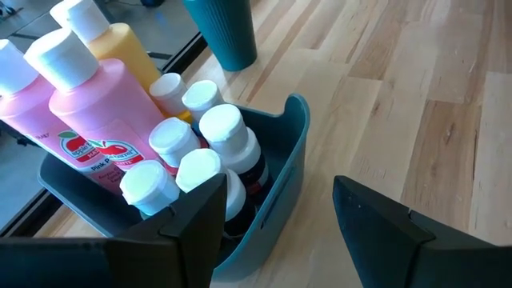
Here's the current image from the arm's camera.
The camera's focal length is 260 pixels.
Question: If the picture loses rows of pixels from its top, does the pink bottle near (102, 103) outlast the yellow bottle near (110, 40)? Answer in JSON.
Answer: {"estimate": "yes"}

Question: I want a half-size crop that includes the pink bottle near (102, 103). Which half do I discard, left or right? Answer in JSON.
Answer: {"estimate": "right"}

